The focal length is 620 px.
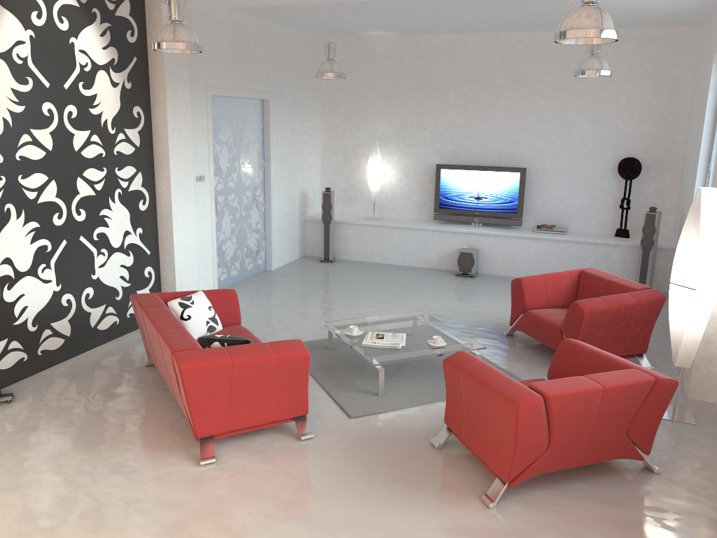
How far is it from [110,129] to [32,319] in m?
1.92

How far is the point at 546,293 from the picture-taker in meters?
6.33

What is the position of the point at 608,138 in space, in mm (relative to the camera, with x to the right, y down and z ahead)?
(3575, -1870, 8894)

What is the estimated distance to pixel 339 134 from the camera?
33.9ft

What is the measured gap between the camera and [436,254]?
9547mm

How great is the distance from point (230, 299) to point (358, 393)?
1.47 metres

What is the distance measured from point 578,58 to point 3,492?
27.9 ft

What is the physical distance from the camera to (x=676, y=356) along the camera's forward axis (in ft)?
15.6

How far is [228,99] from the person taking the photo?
7943mm

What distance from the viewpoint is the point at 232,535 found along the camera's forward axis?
3.38 m

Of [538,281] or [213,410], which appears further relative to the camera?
[538,281]

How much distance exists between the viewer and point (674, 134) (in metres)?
8.58

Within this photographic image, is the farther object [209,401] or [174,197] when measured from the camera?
[174,197]

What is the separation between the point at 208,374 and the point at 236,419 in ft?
1.40

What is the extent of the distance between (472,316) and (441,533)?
4.05m

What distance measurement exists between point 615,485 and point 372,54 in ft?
25.4

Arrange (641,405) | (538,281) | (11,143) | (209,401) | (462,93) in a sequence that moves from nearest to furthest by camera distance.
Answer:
1. (641,405)
2. (209,401)
3. (11,143)
4. (538,281)
5. (462,93)

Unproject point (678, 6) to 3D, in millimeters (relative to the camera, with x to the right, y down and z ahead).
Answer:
(3558, -2913, 6897)

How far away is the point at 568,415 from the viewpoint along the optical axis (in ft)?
11.8

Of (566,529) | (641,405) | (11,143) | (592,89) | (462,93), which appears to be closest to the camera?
(566,529)

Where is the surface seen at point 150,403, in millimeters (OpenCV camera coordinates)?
(-1645, 1065, 4904)

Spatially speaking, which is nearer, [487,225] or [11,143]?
[11,143]

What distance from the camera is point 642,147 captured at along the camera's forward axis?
8.76m
